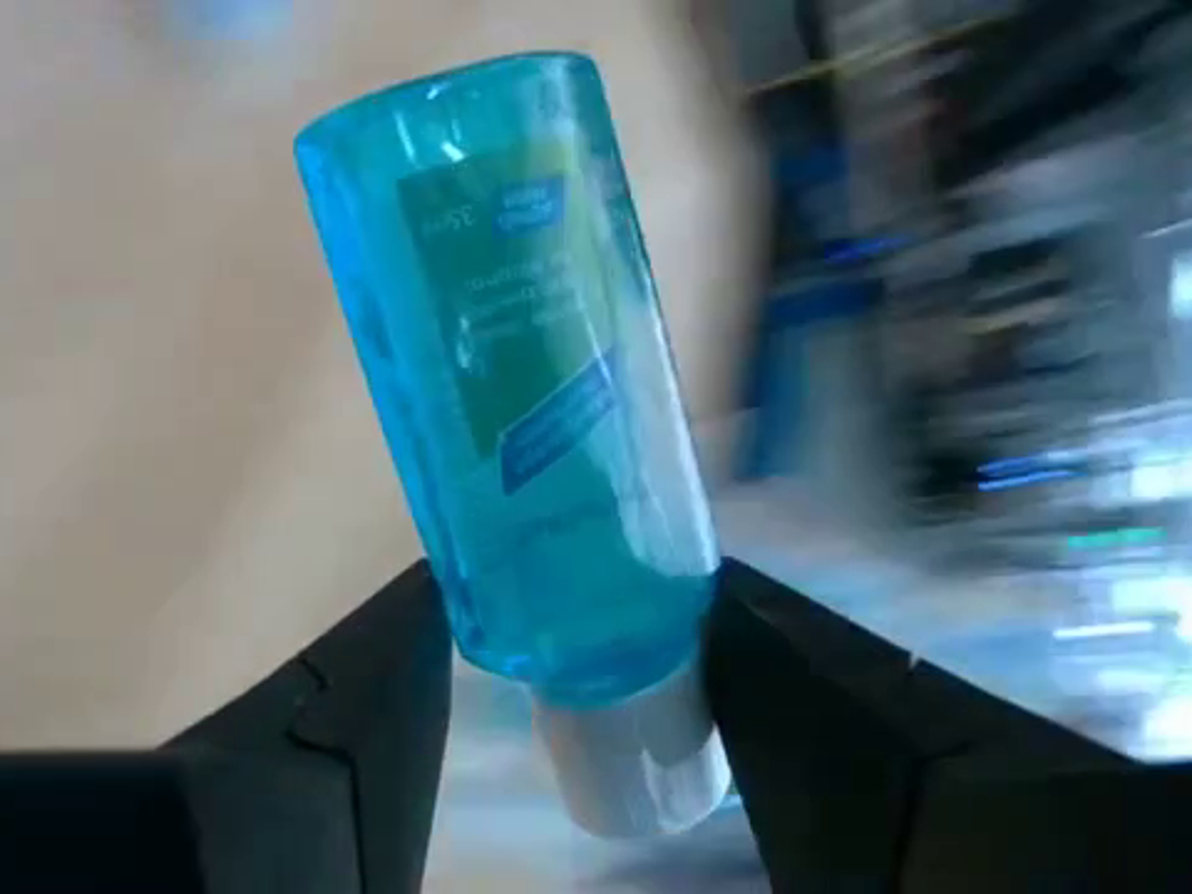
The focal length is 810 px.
* **the white cap depth (from camera):** 0.094 m
* **the small blue bottle grip opening:** 0.034 m
* **the small blue bottle depth estimate:** 0.083 m
* **approx. length of the small blue bottle:** 0.089 m
